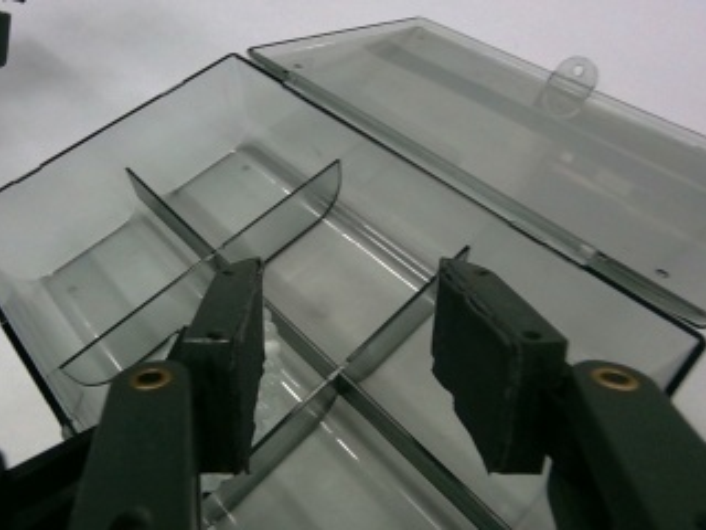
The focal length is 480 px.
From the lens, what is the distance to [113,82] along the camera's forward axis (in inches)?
9.96

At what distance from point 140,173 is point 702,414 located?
210 millimetres

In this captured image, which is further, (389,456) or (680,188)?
(680,188)

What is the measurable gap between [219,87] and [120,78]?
10.4cm

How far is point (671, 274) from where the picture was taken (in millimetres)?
179

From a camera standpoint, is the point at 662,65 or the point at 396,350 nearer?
the point at 396,350

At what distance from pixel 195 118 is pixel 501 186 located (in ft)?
0.42

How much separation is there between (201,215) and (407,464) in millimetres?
126

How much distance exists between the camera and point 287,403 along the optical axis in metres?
0.15

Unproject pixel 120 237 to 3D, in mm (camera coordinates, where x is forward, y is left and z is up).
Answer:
(192, 97, 12)

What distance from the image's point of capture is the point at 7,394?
0.510 ft

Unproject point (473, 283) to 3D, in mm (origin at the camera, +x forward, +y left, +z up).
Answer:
(88, -21, -3)

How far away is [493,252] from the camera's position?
0.15m

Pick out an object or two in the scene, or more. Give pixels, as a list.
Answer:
- open clear box (175, 210)

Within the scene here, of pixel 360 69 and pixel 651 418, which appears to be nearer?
pixel 651 418

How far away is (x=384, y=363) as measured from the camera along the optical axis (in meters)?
0.16

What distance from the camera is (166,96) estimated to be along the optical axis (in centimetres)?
17.4

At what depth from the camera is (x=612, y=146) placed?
0.22 meters
